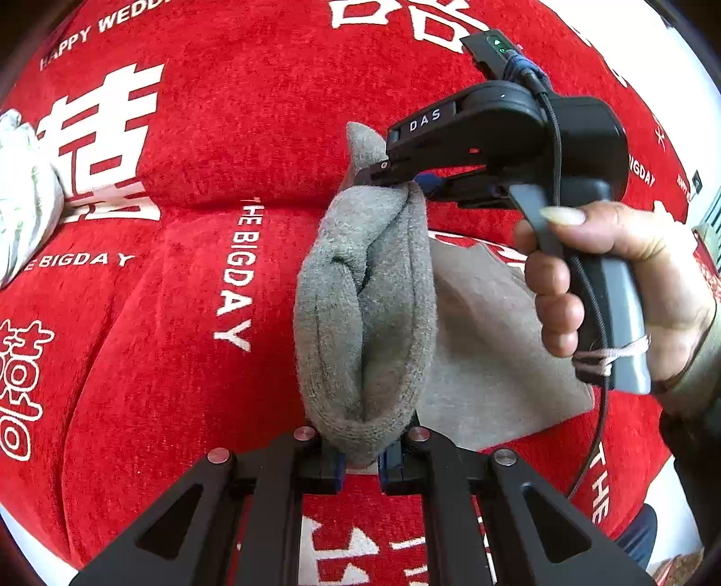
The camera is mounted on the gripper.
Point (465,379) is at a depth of 23.2cm.
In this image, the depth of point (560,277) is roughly 10.0cm.
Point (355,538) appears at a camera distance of 13.6cm.
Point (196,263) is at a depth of 27.8cm.
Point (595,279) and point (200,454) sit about 25.1cm from each other.
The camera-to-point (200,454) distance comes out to 14.8cm.
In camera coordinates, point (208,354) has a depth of 20.2cm.
